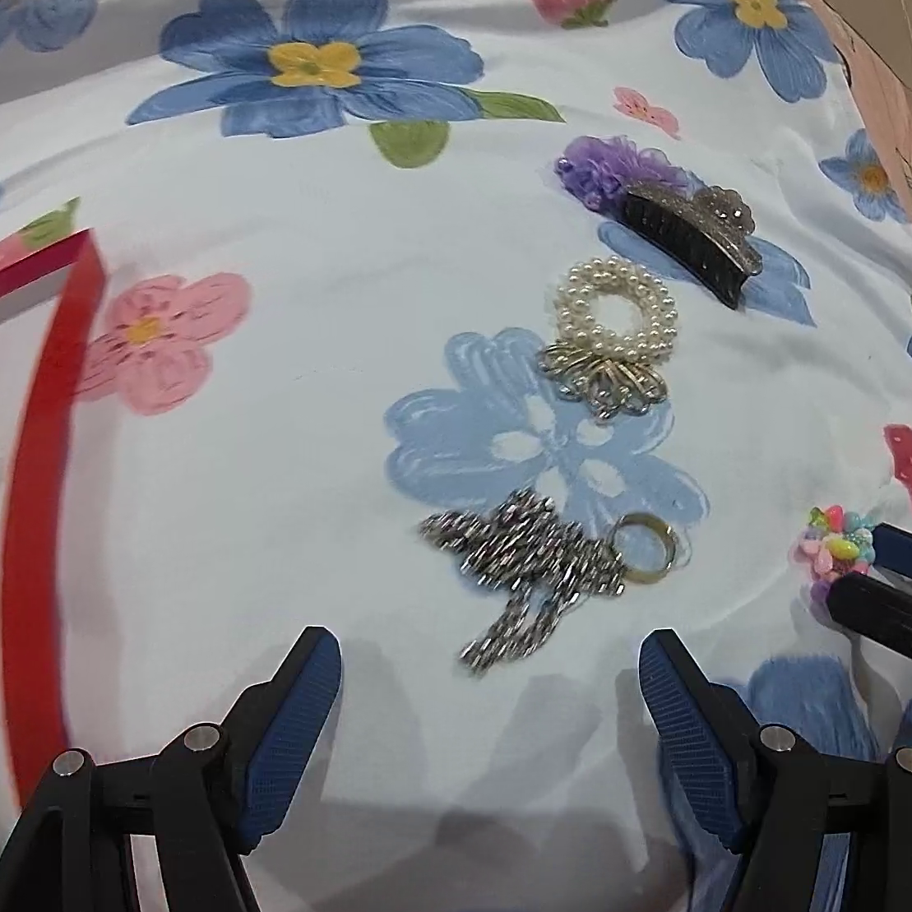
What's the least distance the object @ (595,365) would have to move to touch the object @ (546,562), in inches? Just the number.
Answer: 1.7
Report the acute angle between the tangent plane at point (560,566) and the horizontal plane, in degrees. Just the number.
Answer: 1
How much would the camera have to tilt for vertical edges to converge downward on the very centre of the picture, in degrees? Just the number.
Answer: 33
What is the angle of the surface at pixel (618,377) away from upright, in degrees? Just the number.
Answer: 84
